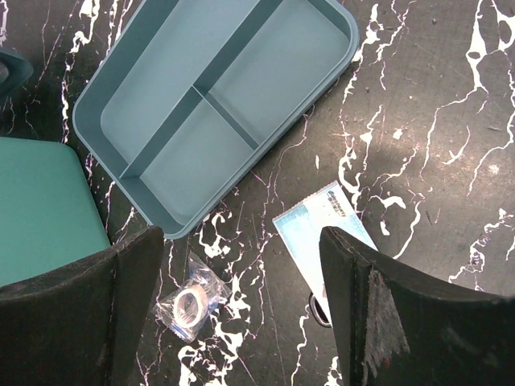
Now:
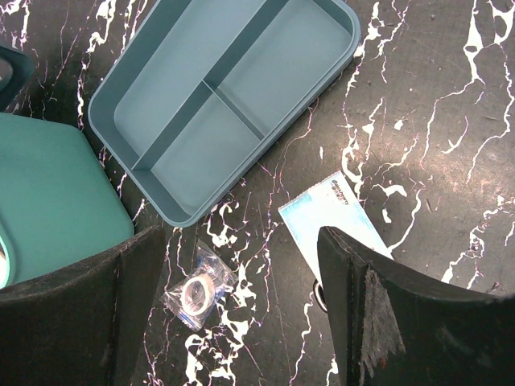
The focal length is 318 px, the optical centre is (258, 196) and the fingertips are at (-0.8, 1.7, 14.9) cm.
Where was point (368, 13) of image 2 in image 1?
[367, 15]
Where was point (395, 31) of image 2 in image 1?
[395, 35]
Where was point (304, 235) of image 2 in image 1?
[299, 247]
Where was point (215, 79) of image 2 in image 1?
[205, 83]
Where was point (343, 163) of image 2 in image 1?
[339, 173]
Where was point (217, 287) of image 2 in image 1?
[210, 299]
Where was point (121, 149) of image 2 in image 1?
[109, 155]
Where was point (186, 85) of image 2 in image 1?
[175, 90]
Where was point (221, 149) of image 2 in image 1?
[213, 156]
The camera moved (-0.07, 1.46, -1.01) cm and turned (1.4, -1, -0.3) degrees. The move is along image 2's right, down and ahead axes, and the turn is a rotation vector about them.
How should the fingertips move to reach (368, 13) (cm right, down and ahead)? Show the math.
In image 1: (367, 15)
Lens distortion: small
Without the rotation = (367, 15) rotated by (-1.4, 1, 0.3) degrees = (373, 25)
Parallax in y = 25 − 13 = 12 px
Pixels from centre = 25 − 196 = -171 px
Depth = (focal length × move down − pixels from centre × move ahead) / parallax = (318 × 1.46 − (-171) × (-1.01)) / 12 = (464.28 − 172.71) / 12 = 291.57 / 12 = 24.3 cm
Right of the camera ≈ 8.6 cm
Down from the camera ≈ -14.2 cm
Offset = (right, down, depth) − fingertips = (8.6, -14.2, 24.3) − (-0.8, 1.7, 14.9) = (9.4, -15.9, 9.4) cm
If I closed now, would that point be between the fingertips? no
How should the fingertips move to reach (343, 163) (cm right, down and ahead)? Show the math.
In image 1: (339, 173)
Lens distortion: small
Without the rotation = (339, 173) rotated by (-1.4, 1, 0.3) degrees = (345, 181)
Parallax in y = 181 − 163 = 18 px
Pixels from centre = 181 − 196 = -15 px
Depth = (focal length × move down − pixels from centre × move ahead) / parallax = (318 × 1.46 − (-15) × (-1.01)) / 18 = (464.28 − 15.15) / 18 = 449.13 / 18 = 25.0 cm
Right of the camera = (x − centre x) × depth / focal length = (343 − 258) × 25.0 / 318 = 6.7 cm
Down from the camera = (y − centre y) × depth / focal length = (163 − 196) × 25.0 / 318 = -2.6 cm
Offset = (right, down, depth) − fingertips = (6.7, -2.6, 25.0) − (-0.8, 1.7, 14.9) = (7.5, -4.3, 10.1) cm
If I closed now, would that point be between the fingertips? no
